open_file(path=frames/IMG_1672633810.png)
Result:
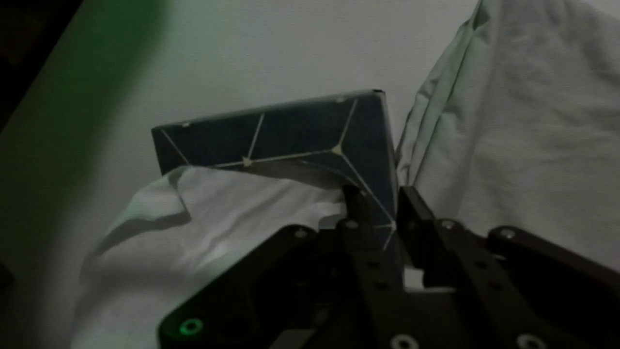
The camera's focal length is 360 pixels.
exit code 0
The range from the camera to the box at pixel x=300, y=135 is 16.1 cm.
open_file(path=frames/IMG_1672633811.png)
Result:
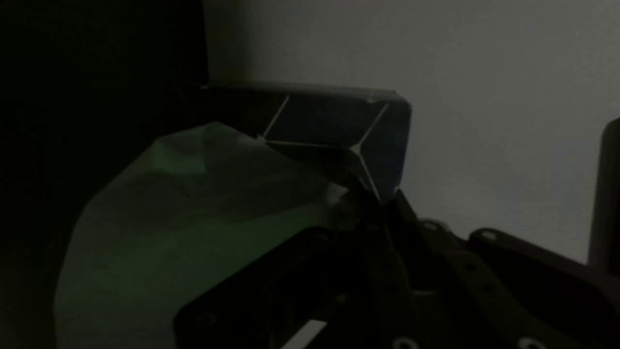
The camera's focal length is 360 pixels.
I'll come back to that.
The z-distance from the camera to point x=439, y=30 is 28.7 cm.
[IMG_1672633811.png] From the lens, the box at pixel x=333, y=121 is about 14.3 cm away.
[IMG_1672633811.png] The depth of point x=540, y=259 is 10.7 cm.
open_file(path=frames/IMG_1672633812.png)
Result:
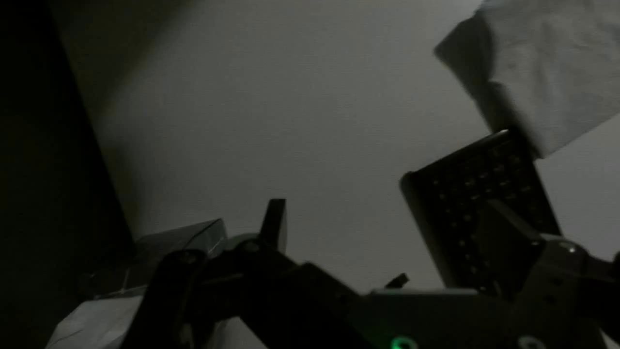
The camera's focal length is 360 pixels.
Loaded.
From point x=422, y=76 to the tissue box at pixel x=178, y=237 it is 34.8 cm.
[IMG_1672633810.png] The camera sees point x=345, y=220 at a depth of 13.3 cm.
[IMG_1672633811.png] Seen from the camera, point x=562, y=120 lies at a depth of 28.1 cm.
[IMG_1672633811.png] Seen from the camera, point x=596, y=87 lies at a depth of 26.6 cm.
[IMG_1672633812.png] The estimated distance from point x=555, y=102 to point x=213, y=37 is 40.1 cm.
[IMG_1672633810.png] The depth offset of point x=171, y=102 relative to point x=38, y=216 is -5.5 cm.
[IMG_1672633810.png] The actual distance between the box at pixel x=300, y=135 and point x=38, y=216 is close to 33.9 cm.
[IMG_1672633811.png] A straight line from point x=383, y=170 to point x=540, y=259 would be 6.1 cm long.
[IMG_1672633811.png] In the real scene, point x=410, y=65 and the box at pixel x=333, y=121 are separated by 19.2 cm, point to point.
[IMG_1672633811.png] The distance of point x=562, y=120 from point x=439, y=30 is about 12.0 cm.
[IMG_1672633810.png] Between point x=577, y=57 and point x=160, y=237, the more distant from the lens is point x=577, y=57.
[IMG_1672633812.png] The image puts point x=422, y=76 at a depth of 41.9 cm.
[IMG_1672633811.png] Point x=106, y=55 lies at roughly 26.7 cm from the camera.
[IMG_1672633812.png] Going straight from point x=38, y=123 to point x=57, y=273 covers 16.2 cm.
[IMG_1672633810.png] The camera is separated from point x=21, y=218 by 36.2 cm.
